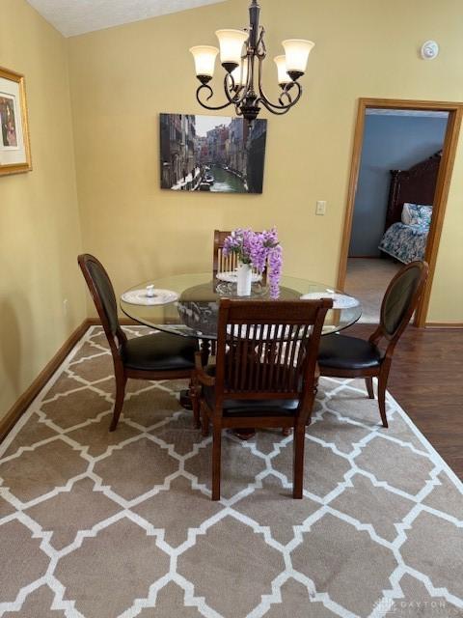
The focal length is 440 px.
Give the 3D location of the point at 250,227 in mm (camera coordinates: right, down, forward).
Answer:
(168, -726, 3891)

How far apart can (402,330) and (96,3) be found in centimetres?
281

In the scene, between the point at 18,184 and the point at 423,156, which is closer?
the point at 18,184

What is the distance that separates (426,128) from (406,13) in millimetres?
4361

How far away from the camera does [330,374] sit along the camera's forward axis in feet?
8.18

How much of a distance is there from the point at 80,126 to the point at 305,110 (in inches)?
73.2

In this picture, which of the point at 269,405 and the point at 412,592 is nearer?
the point at 412,592

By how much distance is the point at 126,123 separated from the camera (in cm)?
358

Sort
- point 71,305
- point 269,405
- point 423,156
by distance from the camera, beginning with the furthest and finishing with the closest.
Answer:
point 423,156 > point 71,305 > point 269,405

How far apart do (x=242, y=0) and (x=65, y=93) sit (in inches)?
61.2

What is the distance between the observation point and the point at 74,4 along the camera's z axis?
2795 mm

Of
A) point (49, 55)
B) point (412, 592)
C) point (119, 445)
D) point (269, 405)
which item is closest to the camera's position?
point (412, 592)

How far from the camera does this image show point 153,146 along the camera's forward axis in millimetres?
3643

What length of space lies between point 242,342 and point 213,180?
232cm

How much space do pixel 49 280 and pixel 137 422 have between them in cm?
128

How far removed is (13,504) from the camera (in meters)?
1.93

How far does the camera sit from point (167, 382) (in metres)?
3.08

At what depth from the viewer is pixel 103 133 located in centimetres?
359

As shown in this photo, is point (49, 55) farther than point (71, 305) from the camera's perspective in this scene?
No

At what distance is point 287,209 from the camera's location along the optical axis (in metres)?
3.86

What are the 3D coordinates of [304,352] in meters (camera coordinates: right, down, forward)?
(0.31, 0.19, 1.87)

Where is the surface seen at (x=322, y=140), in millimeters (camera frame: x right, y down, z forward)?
(779, -1438, 3729)

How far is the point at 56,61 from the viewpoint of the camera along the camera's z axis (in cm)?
319
